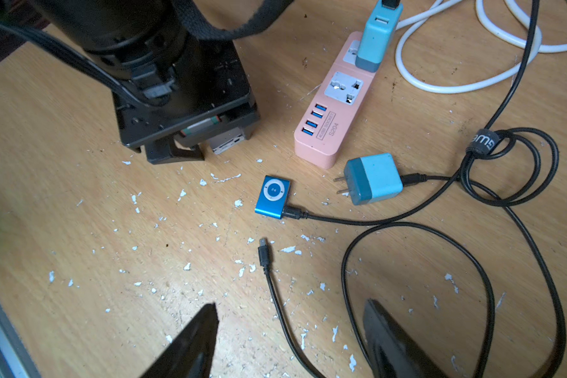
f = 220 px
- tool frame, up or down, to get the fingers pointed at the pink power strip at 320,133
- up
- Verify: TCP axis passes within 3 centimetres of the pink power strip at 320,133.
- nope
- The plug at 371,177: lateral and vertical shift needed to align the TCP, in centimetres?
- 8.2 centimetres right / 0.6 centimetres up
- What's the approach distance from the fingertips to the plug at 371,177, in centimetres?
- 12.9 centimetres
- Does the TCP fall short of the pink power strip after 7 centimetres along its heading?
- yep
